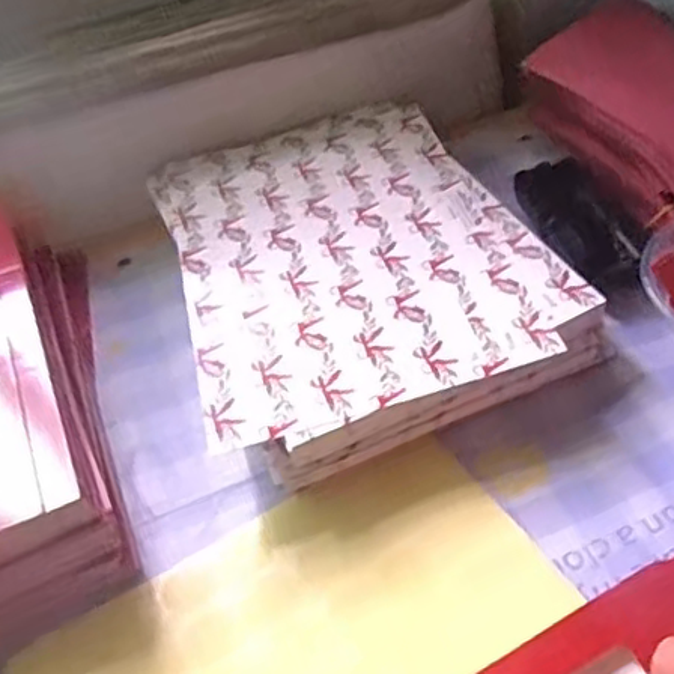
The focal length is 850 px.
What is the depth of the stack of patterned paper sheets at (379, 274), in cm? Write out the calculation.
Edges: (202, 420), (605, 300)
Actual size: about 24.9 cm
Size in pixels = sqrt((605 - 202)^2 + (420 - 300)^2) = 420 px
Distance from the camera = focal length * actual size / size in pixels = 850 * 24.9 / 420 = 50.4 cm
